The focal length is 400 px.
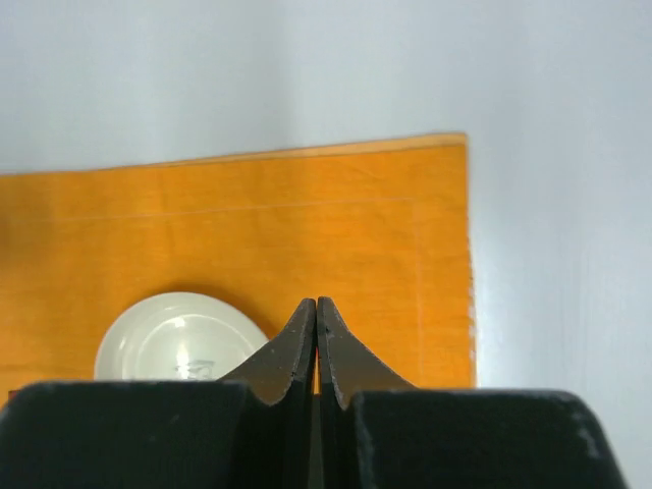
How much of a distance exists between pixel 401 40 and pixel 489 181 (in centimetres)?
15.2

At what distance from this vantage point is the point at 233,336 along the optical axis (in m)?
0.400

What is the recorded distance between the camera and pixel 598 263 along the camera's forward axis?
1.181 ft

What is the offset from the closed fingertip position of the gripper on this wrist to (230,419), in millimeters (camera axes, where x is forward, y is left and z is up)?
(-117, 4, 6)

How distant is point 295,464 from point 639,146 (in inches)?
16.49

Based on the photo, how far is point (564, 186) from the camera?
0.357 meters

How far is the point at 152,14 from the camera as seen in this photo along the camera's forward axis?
0.386 m

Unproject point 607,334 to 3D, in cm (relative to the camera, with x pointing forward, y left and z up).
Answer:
(36.5, -26.1, -8.0)

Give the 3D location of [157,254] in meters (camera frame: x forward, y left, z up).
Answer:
(0.406, 0.172, -0.006)

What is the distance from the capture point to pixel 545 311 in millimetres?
369

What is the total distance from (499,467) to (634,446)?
18.61 inches

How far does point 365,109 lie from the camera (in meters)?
0.371

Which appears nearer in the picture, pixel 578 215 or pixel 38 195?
pixel 578 215

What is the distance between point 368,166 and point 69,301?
0.344m

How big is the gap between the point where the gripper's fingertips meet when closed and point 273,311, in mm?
255

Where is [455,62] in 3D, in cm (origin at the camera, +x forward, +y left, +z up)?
(35.8, -11.7, 16.7)

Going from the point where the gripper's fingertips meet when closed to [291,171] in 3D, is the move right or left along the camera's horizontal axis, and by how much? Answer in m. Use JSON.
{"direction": "left", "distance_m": 0.029}

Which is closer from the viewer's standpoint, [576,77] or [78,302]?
[576,77]

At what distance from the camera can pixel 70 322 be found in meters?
0.425

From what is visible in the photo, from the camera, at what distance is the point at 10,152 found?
1.364 feet

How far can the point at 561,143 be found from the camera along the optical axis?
0.354 meters

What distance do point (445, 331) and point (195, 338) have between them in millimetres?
249

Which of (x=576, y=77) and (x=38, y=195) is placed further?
(x=38, y=195)

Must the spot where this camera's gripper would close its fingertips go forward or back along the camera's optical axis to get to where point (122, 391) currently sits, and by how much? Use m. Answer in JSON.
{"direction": "back", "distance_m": 0.114}
